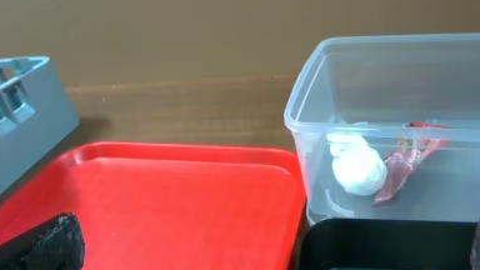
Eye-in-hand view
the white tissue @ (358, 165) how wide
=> Approx. 3.8 centimeters.
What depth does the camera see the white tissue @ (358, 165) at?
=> Approx. 29.9 centimeters.
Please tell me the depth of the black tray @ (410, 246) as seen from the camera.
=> Approx. 28.7 centimeters.
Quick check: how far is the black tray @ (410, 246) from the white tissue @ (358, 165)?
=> Approx. 6.7 centimeters.
